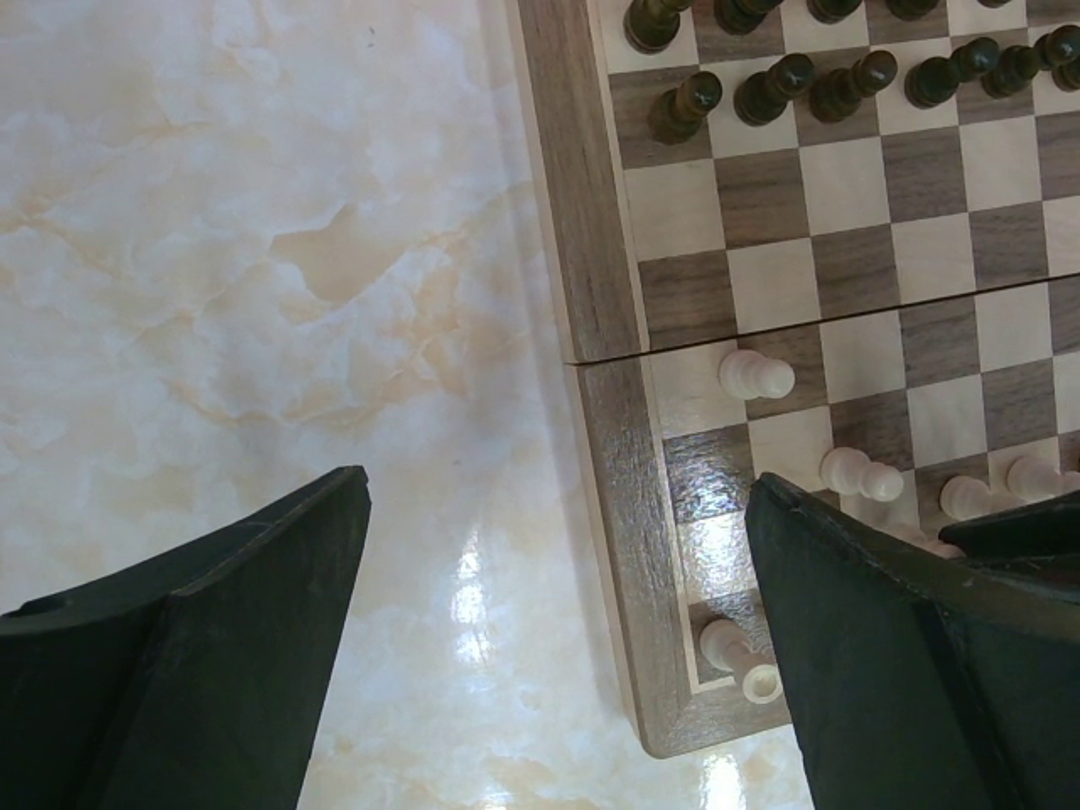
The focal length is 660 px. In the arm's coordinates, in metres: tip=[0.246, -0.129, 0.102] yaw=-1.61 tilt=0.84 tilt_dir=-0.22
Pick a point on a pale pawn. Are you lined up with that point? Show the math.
Pale pawn: pixel (751, 375)
Spot straight below the gripper: (508, 448)
Error right in the picture ≈ 0.070 m
Error up in the picture ≈ 0.026 m
Picture right, in the arm's axes = (cos(yaw), sin(yaw)) = (cos(-1.61), sin(-1.61)) = (-0.039, -0.999)
Picture up, in the arm's axes = (-sin(yaw), cos(yaw)) = (0.999, -0.039)
Move = error right · picture right + error up · picture up = 0.070 · (-0.039, -0.999) + 0.026 · (0.999, -0.039) = (0.023, -0.071) m
Goal = tip + move = (0.246, -0.129) + (0.023, -0.071) = (0.269, -0.200) m
Length of the move = √(0.023² + (-0.071)²) = 0.075 m
Lined up (within 0.02 m)? 0.075 ≥ 0.02, so no
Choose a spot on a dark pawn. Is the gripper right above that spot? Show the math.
Dark pawn: pixel (763, 97)
Spot straight below the gripper: (508, 448)
Error right in the picture ≈ 0.075 m
Error up in the picture ≈ 0.111 m
Picture right, in the arm's axes = (cos(yaw), sin(yaw)) = (cos(-1.61), sin(-1.61)) = (-0.039, -0.999)
Picture up, in the arm's axes = (-sin(yaw), cos(yaw)) = (0.999, -0.039)
Move = error right · picture right + error up · picture up = 0.075 · (-0.039, -0.999) + 0.111 · (0.999, -0.039) = (0.108, -0.079) m
Goal = tip + move = (0.246, -0.129) + (0.108, -0.079) = (0.354, -0.208) m
Length of the move = √(0.108² + (-0.079)²) = 0.134 m
Lined up (within 0.02 m)? 0.134 ≥ 0.02, so no
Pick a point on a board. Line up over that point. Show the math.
Board: pixel (890, 252)
Spot straight below the gripper: (508, 448)
Error right in the picture ≈ 0.129 m
Error up in the picture ≈ 0.067 m
Picture right, in the arm's axes = (cos(yaw), sin(yaw)) = (cos(-1.61), sin(-1.61)) = (-0.039, -0.999)
Picture up, in the arm's axes = (-sin(yaw), cos(yaw)) = (0.999, -0.039)
Move = error right · picture right + error up · picture up = 0.129 · (-0.039, -0.999) + 0.067 · (0.999, -0.039) = (0.062, -0.131) m
Goal = tip + move = (0.246, -0.129) + (0.062, -0.131) = (0.308, -0.260) m
Length of the move = √(0.062² + (-0.131)²) = 0.145 m
Lined up before the move (within 0.02 m)? 0.145 ≥ 0.02, so no
